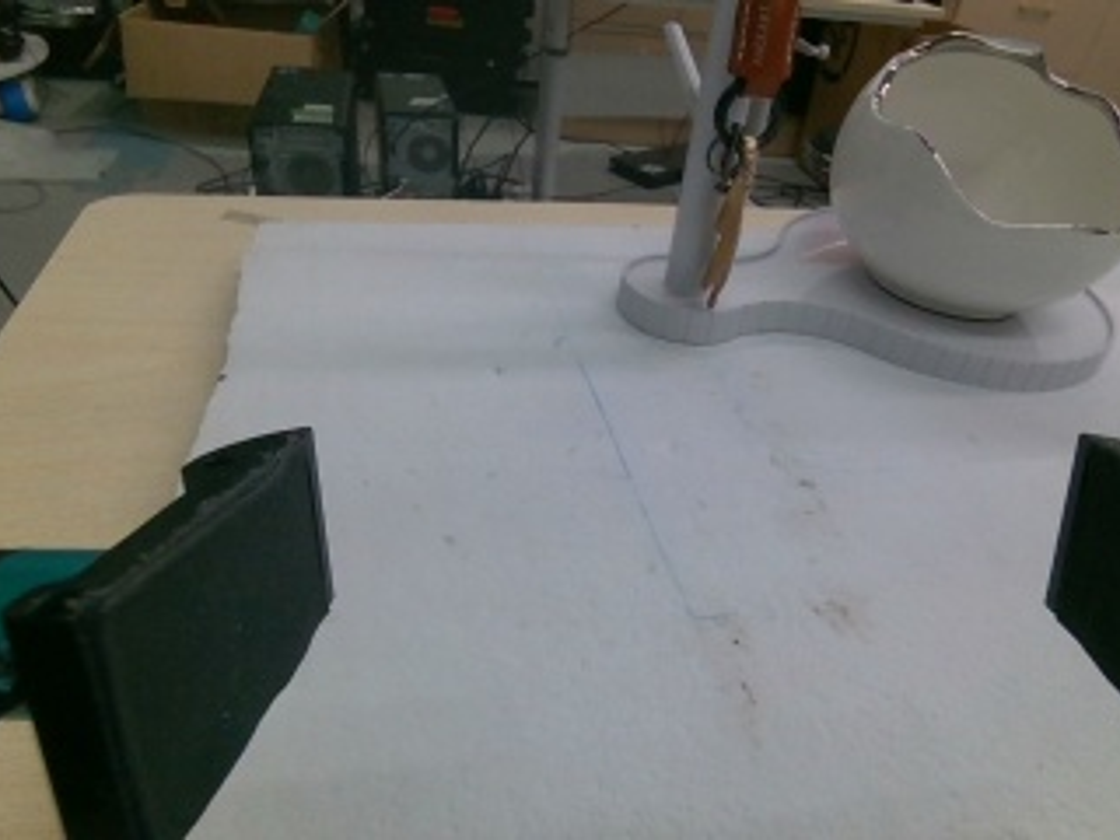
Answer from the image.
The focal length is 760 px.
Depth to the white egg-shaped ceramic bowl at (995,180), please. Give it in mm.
385
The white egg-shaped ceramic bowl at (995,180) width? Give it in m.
0.127
